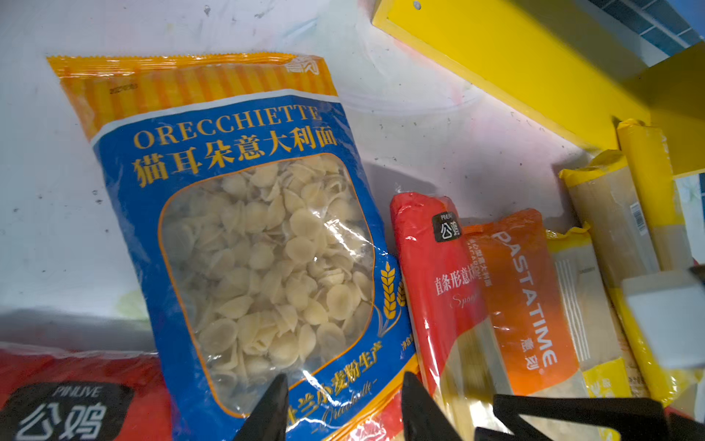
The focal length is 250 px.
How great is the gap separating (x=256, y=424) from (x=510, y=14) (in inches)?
18.63

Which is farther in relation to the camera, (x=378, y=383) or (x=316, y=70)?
(x=316, y=70)

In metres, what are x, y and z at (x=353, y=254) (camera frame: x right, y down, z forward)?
(0.007, 0.010, 0.178)

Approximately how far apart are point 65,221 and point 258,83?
0.507 ft

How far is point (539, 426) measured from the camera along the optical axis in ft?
0.442

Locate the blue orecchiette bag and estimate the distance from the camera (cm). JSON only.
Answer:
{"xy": [244, 229], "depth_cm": 15.3}

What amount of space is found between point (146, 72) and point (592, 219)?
47.5cm

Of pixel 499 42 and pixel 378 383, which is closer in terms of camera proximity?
pixel 378 383

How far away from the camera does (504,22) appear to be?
31.6 cm

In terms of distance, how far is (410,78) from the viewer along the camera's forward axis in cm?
27.1

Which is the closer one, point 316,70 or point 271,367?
point 271,367

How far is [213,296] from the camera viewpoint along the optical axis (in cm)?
14.2

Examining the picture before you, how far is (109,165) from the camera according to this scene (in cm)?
13.8

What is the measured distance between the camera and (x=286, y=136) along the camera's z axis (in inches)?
6.67

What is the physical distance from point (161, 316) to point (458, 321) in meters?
0.182

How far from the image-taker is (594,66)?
0.372 m

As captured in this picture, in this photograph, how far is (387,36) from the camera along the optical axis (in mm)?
266

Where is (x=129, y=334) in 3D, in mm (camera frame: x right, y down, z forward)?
(-147, 60, 170)
